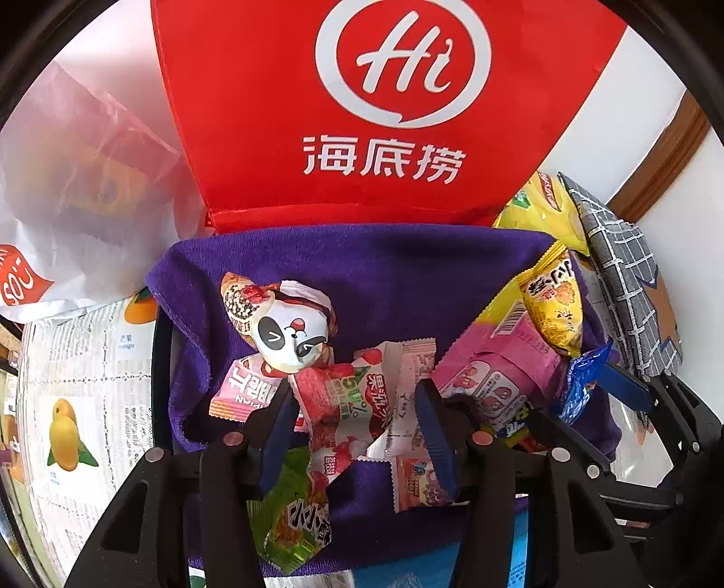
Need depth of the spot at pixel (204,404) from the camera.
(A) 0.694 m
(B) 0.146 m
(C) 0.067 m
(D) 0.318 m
(B)
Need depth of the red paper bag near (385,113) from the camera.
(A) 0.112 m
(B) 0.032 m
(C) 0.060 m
(A)
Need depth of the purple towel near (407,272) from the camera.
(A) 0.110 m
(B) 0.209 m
(B)
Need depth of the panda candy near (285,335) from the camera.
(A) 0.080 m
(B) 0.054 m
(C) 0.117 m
(C)
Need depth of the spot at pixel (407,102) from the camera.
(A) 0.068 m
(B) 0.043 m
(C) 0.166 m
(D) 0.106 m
(D)
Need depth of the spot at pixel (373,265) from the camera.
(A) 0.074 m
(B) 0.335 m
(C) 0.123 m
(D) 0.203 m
(D)
